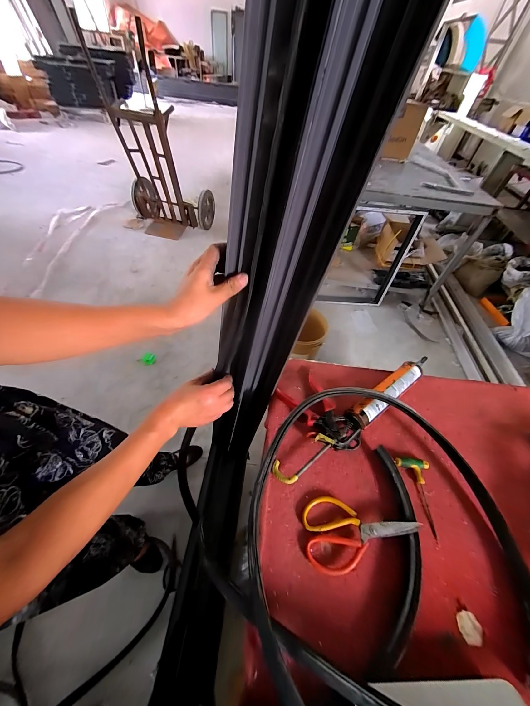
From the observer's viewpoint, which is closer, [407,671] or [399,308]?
[407,671]

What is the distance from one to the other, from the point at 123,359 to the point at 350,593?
1.62m

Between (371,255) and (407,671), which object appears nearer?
(407,671)

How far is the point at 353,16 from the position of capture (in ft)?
0.63

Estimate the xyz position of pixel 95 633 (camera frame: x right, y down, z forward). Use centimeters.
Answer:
(-58.6, 96.8, 85.6)

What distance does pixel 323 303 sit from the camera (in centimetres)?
211.0

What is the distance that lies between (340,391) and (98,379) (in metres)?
1.52

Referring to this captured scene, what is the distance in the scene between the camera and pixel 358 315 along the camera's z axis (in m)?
2.05

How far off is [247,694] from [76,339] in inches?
19.49

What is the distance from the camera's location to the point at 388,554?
0.42 meters

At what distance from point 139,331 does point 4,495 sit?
306mm

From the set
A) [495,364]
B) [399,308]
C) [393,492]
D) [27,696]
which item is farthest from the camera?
[399,308]

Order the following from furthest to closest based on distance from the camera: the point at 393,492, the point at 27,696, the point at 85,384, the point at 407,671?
the point at 85,384 > the point at 27,696 > the point at 393,492 > the point at 407,671

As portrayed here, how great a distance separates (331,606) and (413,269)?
2464mm

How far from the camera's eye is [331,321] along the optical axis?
2000 mm

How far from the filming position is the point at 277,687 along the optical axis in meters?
0.31

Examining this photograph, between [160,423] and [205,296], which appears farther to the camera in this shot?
[160,423]

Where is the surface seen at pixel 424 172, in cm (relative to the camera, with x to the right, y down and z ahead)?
(120.3, -136.1, 186.7)

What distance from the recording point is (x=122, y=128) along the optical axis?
6.692 ft

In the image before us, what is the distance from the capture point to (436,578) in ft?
1.33

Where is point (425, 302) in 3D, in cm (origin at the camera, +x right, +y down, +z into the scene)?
(136.9, -43.3, 211.6)

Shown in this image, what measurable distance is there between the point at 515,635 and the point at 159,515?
1.16 meters

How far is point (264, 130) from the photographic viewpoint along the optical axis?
0.23 metres
